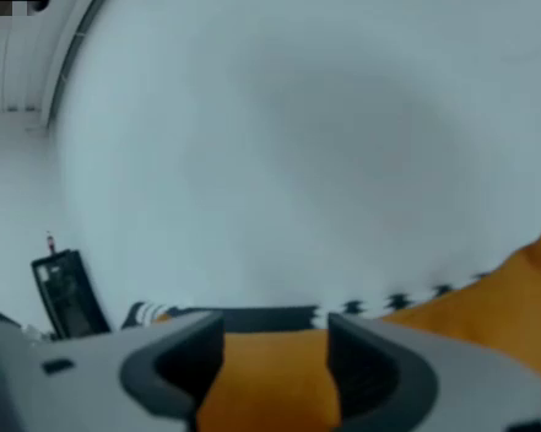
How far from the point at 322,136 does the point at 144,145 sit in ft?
1.522

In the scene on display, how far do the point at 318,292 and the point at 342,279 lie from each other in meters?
0.049

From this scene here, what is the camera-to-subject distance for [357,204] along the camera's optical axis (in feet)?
0.800

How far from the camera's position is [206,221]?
370 millimetres

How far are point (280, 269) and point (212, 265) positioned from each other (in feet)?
0.521

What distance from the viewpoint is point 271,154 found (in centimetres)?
28.7

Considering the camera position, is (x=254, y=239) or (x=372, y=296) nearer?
(x=372, y=296)

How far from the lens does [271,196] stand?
11.78 inches

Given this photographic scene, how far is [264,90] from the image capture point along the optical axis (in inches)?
10.75

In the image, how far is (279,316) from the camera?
0.995ft

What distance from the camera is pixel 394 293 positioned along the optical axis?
236mm

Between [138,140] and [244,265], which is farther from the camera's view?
[138,140]

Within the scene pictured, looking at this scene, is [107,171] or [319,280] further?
[107,171]

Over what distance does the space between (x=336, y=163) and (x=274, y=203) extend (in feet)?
0.373

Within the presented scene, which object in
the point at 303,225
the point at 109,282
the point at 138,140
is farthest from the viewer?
the point at 109,282

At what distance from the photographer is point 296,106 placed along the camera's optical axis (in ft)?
0.842

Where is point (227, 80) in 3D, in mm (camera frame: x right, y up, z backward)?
(-79, 253, -297)

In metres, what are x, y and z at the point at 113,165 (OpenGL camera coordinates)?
(-0.563, 0.188, -0.536)

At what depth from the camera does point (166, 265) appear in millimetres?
464

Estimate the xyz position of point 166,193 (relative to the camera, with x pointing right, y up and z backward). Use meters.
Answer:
(-0.254, 0.057, -0.416)

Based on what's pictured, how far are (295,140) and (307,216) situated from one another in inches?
4.60

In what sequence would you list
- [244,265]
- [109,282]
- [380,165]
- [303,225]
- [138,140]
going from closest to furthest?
1. [380,165]
2. [303,225]
3. [244,265]
4. [138,140]
5. [109,282]

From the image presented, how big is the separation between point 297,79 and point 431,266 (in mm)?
339
